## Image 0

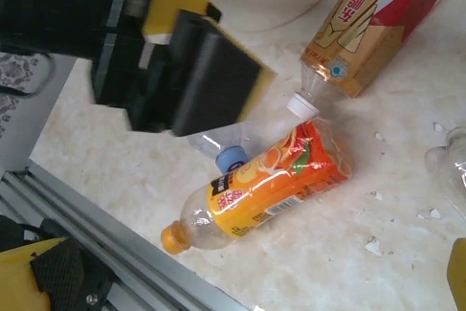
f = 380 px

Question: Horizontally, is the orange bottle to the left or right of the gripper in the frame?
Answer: Right.

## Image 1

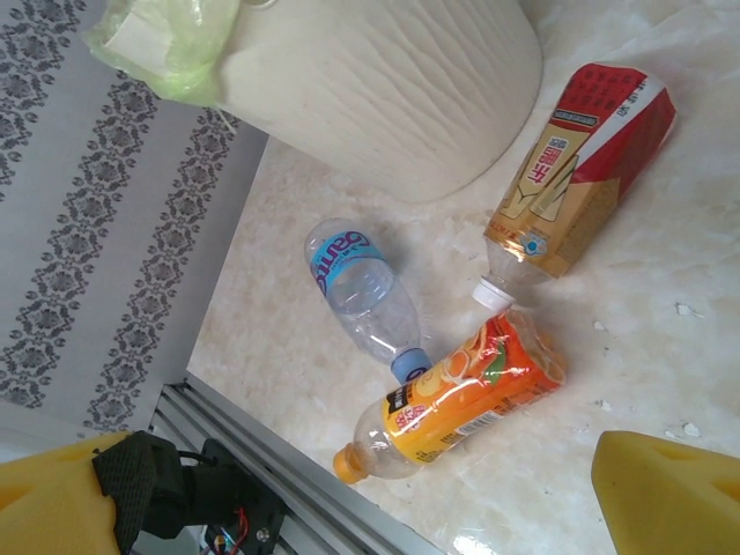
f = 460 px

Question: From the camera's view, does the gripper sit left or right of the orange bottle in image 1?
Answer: Left.

